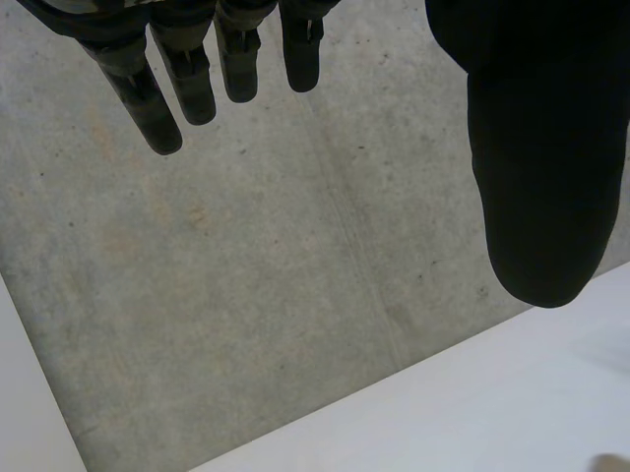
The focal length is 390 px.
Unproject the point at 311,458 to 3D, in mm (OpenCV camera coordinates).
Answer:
(-7, 338, 591)

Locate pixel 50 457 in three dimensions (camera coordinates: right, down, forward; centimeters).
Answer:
(-38.7, 31.9, 55.9)

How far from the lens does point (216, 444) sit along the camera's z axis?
68.4 centimetres

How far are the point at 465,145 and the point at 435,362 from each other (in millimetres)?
428

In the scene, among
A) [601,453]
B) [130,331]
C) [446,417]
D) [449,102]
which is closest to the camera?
[601,453]

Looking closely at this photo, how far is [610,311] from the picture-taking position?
26.20 inches

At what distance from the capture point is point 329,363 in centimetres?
71.9

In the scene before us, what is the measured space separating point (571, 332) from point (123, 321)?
2.493 feet

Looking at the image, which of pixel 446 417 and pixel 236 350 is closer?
pixel 446 417

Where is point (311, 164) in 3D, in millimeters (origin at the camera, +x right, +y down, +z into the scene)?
(-8, -137, 712)

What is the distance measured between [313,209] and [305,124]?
15.8 cm

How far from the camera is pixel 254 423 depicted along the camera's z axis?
2.282 feet

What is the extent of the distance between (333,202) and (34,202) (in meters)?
0.502

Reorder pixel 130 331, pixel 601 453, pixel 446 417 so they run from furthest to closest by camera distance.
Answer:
1. pixel 130 331
2. pixel 446 417
3. pixel 601 453

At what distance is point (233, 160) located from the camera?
2.251 ft

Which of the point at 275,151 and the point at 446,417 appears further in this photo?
the point at 275,151

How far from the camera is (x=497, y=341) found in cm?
71.1

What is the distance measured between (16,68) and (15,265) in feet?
1.051

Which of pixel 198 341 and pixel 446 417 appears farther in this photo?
pixel 198 341

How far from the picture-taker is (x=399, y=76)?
0.740 metres

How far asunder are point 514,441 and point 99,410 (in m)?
0.640

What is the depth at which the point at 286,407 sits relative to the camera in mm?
706

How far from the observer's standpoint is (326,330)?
718 millimetres
